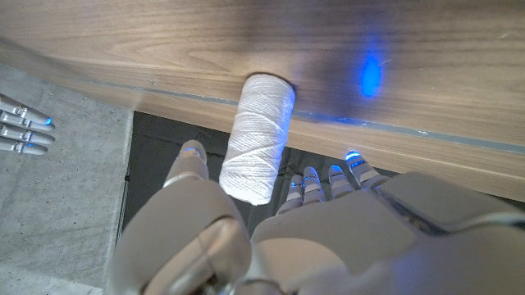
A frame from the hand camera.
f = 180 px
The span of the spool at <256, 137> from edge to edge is 5 centimeters.
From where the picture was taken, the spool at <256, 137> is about 14 centimeters away.
